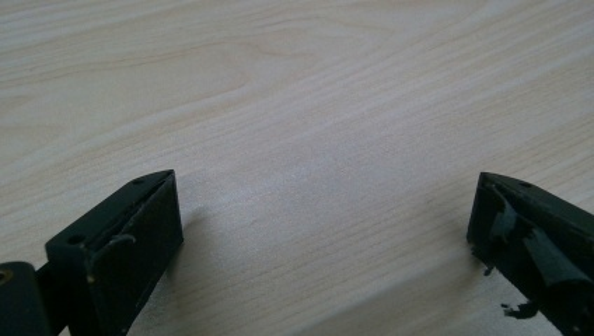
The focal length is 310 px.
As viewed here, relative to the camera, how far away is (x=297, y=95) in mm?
124

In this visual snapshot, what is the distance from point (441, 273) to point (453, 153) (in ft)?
0.144

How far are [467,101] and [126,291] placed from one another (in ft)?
0.429

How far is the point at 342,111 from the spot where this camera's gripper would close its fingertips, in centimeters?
3.2

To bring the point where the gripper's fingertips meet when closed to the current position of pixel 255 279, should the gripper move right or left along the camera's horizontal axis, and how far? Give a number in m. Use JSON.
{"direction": "left", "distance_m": 0.022}

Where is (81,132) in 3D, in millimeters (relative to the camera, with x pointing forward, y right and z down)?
(118, -84, -14)

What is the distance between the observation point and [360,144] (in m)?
0.113

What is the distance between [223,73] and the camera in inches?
5.12

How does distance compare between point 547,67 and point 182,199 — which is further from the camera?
point 547,67

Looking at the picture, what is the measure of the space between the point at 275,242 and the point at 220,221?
2.0 centimetres

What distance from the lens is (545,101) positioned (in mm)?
121

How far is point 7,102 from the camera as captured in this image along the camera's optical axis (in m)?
0.124

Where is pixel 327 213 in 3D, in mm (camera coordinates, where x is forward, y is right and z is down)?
(102, 10, 15)

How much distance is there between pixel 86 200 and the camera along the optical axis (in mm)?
105

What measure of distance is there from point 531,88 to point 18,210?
199 mm

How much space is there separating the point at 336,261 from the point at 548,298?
0.168ft

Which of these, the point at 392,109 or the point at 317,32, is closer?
the point at 392,109

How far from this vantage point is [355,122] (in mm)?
118

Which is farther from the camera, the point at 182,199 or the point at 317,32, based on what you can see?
the point at 317,32

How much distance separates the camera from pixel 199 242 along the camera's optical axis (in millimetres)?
98

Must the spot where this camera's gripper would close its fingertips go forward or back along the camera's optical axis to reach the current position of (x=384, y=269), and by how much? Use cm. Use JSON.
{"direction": "back", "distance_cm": 2.0}

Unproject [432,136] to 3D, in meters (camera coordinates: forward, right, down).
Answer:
(0.114, 0.051, -0.012)

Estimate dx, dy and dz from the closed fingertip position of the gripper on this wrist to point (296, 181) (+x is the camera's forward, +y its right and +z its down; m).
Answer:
(-0.007, -0.010, -0.003)

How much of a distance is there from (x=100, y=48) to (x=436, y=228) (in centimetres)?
15.9

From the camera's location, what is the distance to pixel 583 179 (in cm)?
10.5
